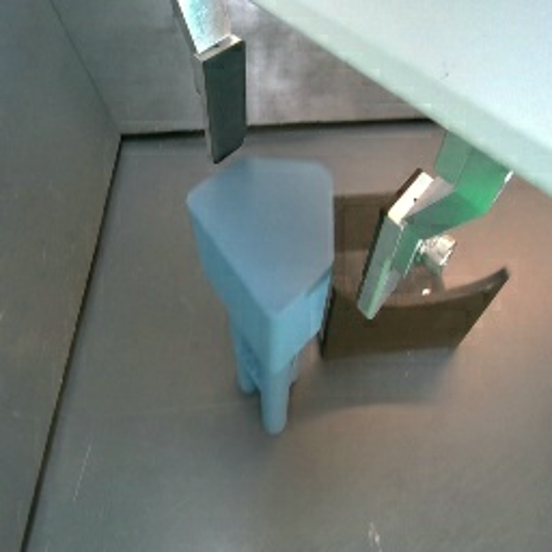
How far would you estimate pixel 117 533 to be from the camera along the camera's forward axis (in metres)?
0.224

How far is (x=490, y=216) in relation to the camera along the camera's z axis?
0.349 meters

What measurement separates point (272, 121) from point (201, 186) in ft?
0.896

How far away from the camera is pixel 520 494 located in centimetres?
23.5

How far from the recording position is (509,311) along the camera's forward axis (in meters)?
0.299

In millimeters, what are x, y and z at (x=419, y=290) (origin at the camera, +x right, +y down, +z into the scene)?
(134, 8, 301)

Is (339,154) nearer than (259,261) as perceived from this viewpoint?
No

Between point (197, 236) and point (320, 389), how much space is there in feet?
0.513

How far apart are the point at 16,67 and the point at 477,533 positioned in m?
0.477

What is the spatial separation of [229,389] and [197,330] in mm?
50

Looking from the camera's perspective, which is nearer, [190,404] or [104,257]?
[190,404]

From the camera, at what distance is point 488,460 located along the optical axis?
0.244 meters

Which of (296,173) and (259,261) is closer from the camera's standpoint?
(259,261)

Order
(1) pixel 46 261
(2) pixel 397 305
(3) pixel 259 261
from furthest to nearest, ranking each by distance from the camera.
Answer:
1. (1) pixel 46 261
2. (2) pixel 397 305
3. (3) pixel 259 261

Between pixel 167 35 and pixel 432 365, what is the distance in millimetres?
376

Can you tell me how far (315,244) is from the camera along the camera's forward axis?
140 mm

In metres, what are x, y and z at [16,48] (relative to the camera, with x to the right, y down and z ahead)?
(-0.243, -0.165, 0.321)

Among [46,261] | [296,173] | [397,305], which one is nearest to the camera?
[296,173]

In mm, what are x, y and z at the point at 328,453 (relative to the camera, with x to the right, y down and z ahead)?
(44, 97, 247)

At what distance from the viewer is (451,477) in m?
0.240

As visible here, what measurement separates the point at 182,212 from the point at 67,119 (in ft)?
0.448

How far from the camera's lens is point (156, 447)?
0.249m

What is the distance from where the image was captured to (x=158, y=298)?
30.5cm
